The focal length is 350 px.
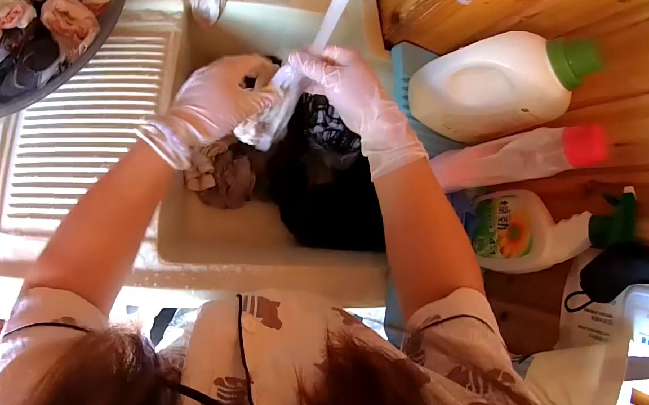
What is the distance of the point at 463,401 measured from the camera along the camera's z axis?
19.6 centimetres

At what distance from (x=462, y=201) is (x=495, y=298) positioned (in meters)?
0.172

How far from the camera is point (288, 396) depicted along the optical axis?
20.1cm

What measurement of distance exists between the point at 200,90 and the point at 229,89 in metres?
0.029

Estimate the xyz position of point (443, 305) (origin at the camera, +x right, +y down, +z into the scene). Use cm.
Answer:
(11.6, 9.2, 30.4)

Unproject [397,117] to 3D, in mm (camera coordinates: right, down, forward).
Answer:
(74, -84, 332)

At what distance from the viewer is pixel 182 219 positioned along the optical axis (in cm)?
57.8

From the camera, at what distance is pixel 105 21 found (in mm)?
313

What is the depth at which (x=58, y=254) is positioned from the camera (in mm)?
225

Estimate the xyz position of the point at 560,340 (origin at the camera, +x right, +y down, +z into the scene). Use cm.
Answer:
(32.7, 16.1, 35.4)

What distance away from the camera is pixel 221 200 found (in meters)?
0.592

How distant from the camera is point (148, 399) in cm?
14.4

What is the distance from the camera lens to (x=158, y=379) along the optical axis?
0.162 meters

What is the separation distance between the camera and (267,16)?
0.526 meters
